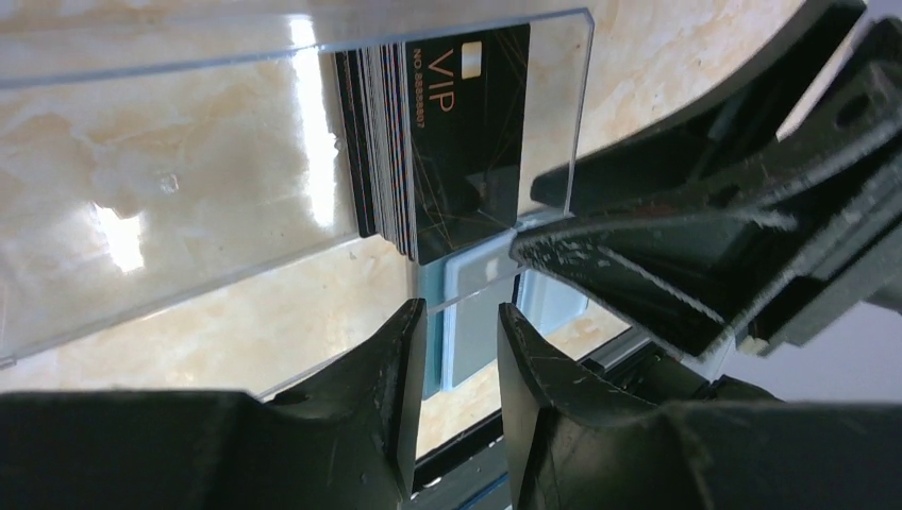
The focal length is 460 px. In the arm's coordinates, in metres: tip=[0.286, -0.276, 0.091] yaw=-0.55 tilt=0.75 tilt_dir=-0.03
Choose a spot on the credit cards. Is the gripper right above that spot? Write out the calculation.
Credit cards: pixel (457, 128)
Where the gripper would land: (348, 230)
Error right in the image ≈ 0.028 m
Error up in the image ≈ 0.049 m
Image right, in the arm's axes = (cos(yaw), sin(yaw)) = (cos(-0.55), sin(-0.55)) = (0.853, -0.523)
Image up, in the arm's axes = (-sin(yaw), cos(yaw)) = (0.523, 0.853)
Move = error right · image right + error up · image up = 0.028 · (0.853, -0.523) + 0.049 · (0.523, 0.853) = (0.050, 0.027) m
Target = tip + move = (0.286, -0.276) + (0.050, 0.027) = (0.336, -0.249) m
Length of the move = √(0.050² + 0.027²) = 0.057 m
Lined up (within 0.02 m)? 0.057 ≥ 0.02, so no
